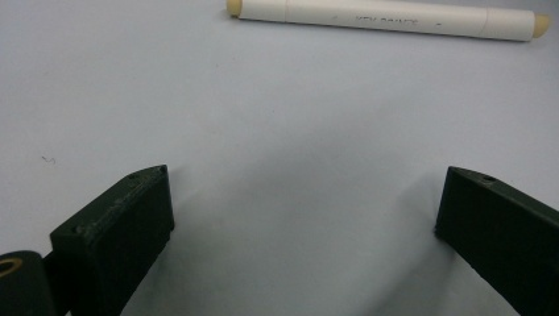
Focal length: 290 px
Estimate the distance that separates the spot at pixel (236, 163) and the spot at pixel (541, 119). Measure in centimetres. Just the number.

12.7

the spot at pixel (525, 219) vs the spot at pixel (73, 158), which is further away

spot at pixel (73, 158)

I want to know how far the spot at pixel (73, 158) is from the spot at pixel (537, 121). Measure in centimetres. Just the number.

18.8

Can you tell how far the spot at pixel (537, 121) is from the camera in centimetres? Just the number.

11.8

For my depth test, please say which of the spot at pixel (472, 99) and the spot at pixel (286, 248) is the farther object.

spot at pixel (472, 99)

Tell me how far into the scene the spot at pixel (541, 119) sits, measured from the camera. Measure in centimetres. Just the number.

11.8

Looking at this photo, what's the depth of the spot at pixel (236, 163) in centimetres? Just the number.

11.0

